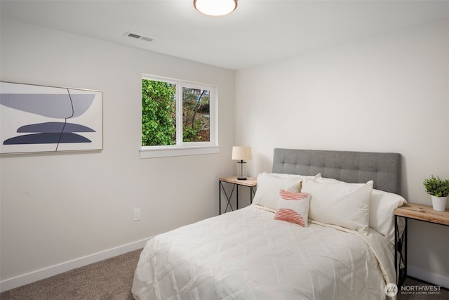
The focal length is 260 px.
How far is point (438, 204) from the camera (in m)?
2.182
